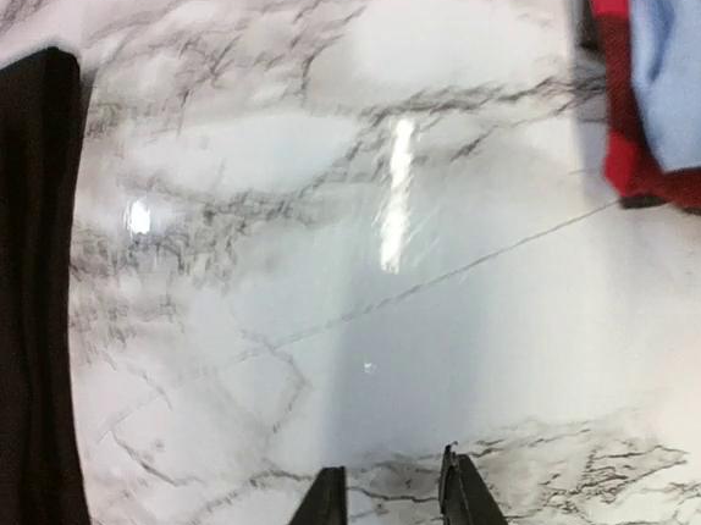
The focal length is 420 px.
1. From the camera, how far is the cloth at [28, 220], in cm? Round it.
Around 10 cm.
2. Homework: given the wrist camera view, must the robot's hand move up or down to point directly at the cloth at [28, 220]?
Up.
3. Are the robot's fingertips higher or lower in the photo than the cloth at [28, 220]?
Lower.
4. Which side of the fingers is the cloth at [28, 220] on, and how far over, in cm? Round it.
11 cm to the left.
